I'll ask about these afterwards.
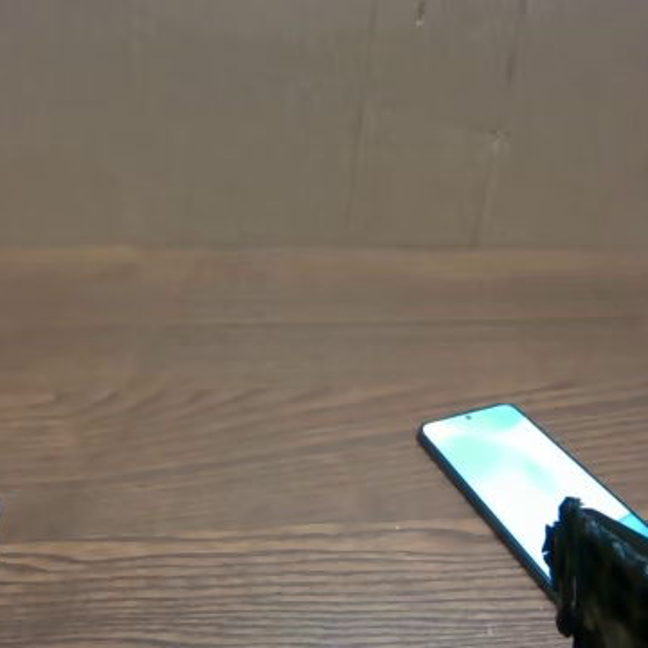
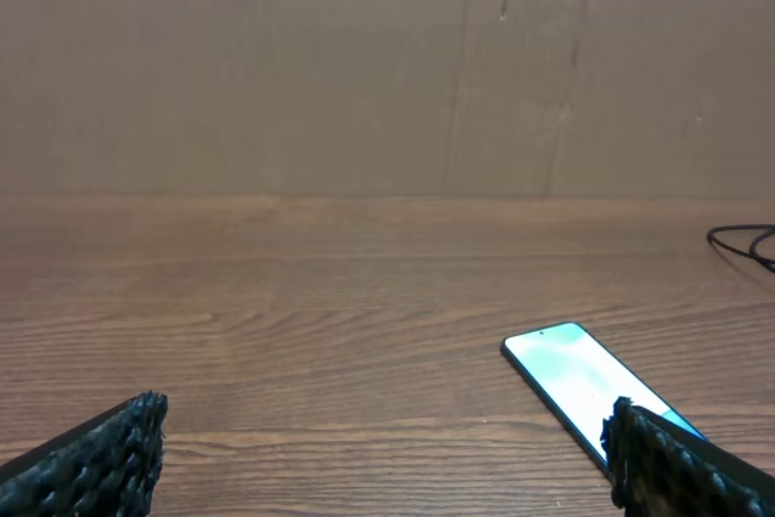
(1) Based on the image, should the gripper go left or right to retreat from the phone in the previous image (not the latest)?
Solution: Left.
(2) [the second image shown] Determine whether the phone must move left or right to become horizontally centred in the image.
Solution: Left.
